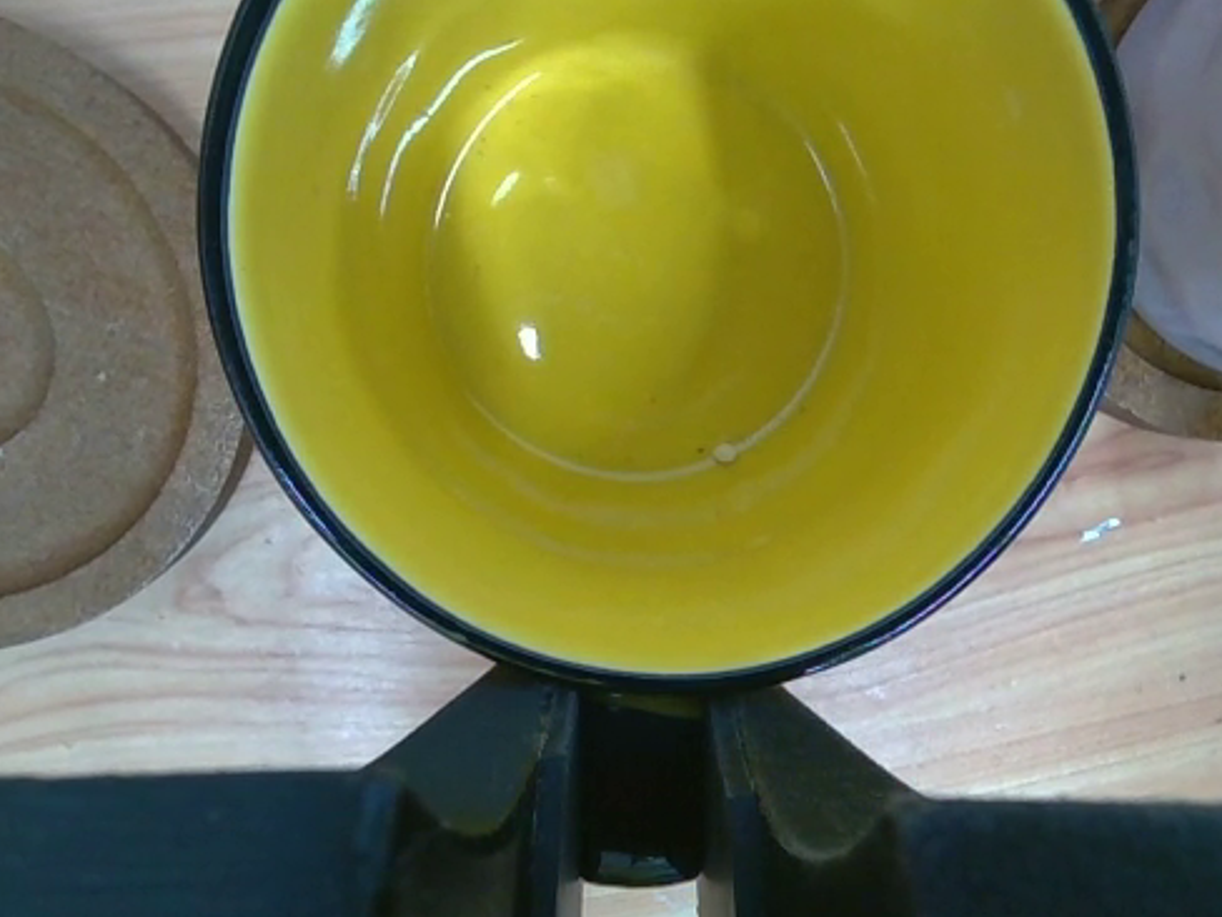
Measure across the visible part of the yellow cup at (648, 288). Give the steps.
Actual size ≈ 8.6 cm
Edge pixels: (209, 288), (1128, 288)
Apparent size = 1128 - 209 = 919 px
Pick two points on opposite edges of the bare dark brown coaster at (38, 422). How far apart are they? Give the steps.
Actual size ≈ 10.1 cm
Edge pixels: (40, 38), (40, 635)
Apparent size = 635 - 38 = 597 px
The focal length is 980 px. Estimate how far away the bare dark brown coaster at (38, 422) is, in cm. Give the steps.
Depth = focal length * actual size / apparent size = 980 * 10.1 / 597 = 16.6 cm
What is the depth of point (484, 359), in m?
0.132
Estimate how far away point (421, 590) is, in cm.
9.5
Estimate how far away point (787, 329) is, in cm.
13.5
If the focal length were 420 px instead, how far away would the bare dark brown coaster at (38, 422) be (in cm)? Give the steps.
Depth = focal length * actual size / apparent size = 420 * 10.1 / 597 = 7.1 cm
